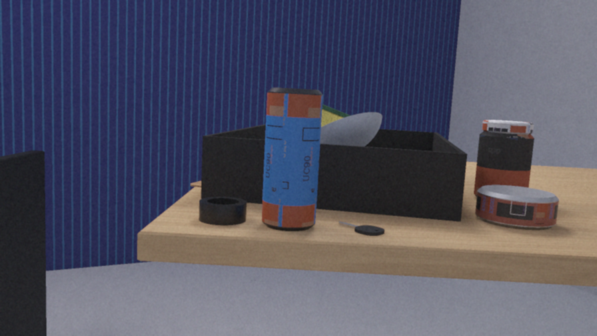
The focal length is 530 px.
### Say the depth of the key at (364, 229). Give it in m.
about 0.514 m

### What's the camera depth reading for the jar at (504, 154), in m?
about 0.692 m

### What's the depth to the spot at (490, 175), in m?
about 0.704 m

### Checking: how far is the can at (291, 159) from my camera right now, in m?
about 0.492 m

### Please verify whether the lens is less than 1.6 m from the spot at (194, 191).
yep

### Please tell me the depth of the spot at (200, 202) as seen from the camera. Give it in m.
about 0.523 m

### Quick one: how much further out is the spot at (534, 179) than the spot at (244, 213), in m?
about 0.447 m

